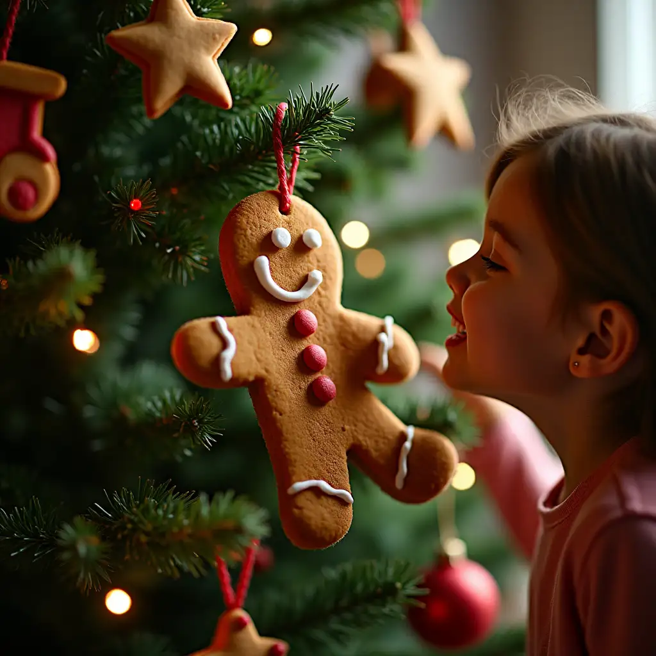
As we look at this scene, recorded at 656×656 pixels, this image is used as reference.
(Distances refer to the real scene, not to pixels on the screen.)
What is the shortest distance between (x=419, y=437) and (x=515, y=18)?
122cm

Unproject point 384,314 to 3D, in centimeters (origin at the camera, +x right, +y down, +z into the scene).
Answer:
(7, -2, 89)

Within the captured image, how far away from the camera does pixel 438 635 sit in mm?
766

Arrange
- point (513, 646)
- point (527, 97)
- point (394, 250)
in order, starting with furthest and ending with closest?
1. point (527, 97)
2. point (394, 250)
3. point (513, 646)

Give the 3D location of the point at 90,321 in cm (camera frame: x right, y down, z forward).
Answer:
(-23, -1, 70)

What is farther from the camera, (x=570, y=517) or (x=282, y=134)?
(x=570, y=517)

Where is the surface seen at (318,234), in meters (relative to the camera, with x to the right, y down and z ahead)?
(-0.01, -0.07, 0.53)

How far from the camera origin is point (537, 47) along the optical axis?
1.42 m

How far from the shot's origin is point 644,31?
1.28 m

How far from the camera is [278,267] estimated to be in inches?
20.4

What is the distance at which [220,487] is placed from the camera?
31.2 inches

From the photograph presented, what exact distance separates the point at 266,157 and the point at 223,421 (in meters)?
0.19

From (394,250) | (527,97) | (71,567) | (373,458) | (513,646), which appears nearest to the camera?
(71,567)

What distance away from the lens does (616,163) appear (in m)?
0.56

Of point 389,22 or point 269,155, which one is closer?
point 269,155

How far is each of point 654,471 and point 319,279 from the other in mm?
299

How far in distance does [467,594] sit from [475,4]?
121 cm

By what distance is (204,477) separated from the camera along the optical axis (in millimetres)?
779

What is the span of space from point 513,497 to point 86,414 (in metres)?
0.51

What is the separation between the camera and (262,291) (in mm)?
514

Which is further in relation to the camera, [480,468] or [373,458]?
[480,468]

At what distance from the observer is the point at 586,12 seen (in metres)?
1.32

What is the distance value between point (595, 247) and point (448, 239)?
66 centimetres
